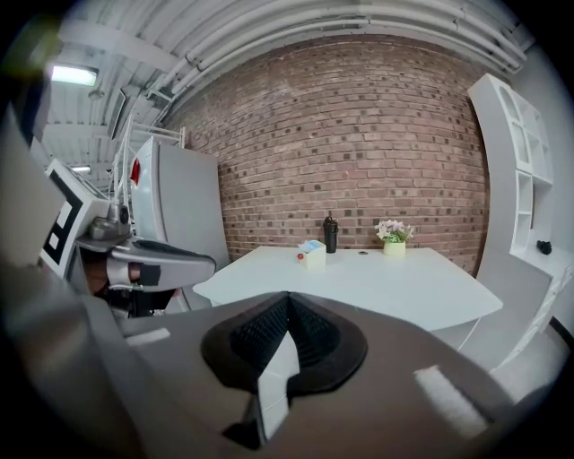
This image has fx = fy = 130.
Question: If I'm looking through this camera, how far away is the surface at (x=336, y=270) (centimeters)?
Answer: 59

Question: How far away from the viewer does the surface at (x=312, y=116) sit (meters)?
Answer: 0.72

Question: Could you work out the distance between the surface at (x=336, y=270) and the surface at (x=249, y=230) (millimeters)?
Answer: 734

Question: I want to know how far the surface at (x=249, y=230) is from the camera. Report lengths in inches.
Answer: 42

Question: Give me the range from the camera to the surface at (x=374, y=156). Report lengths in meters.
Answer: 0.67

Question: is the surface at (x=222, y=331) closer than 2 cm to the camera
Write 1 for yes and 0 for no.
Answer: 0

